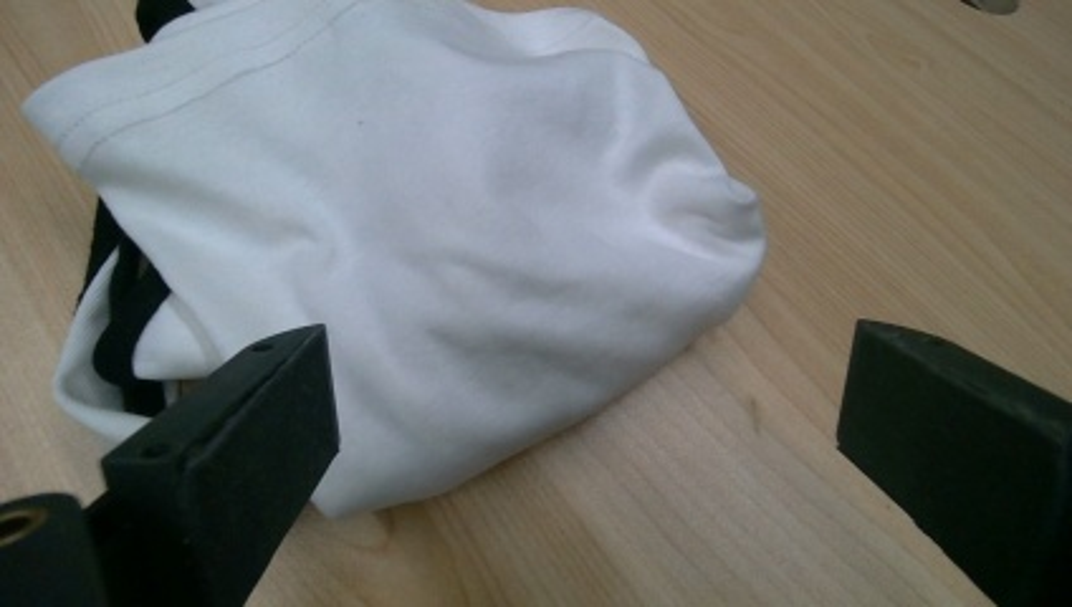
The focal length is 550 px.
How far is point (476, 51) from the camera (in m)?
0.150
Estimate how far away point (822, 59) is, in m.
0.249
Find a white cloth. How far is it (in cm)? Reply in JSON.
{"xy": [418, 173], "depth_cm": 13.1}
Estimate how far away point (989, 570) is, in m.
0.065
